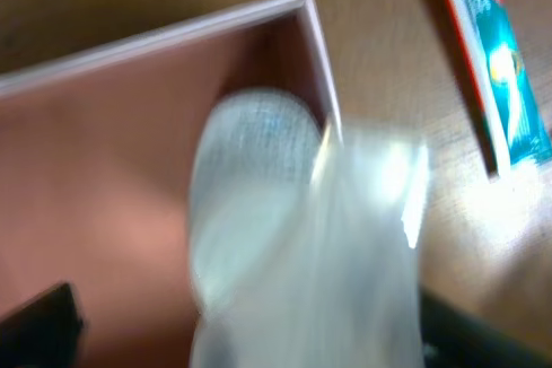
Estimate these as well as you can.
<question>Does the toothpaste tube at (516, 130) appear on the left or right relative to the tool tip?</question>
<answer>right</answer>
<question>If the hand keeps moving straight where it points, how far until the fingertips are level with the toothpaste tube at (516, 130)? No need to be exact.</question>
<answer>0.12 m</answer>
